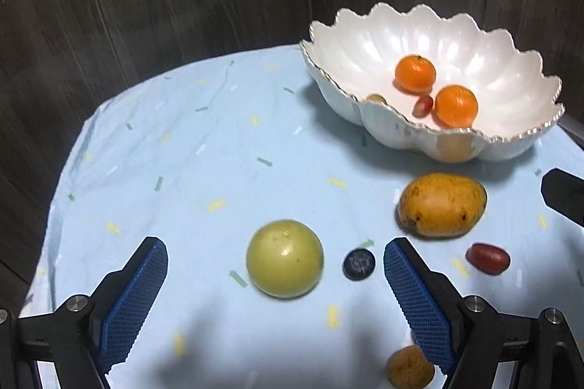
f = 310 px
Prompt: the green round fruit near [284, 251] how wide
A rough figure will do. Answer in a sentence.
Response: The physical width of the green round fruit near [284, 251] comes out to 4 centimeters.

Prompt: distance from camera to the green round fruit near [284, 251]? A rough figure will do. Answer in a sentence.
Response: The range from the camera to the green round fruit near [284, 251] is 17 centimeters.

Prompt: How much is the distance from the bowl near [352, 56] to the light blue cloth near [206, 152]? A rough figure will do. Answer in a sentence.
Response: distance from the bowl near [352, 56] to the light blue cloth near [206, 152] is roughly 21 centimeters

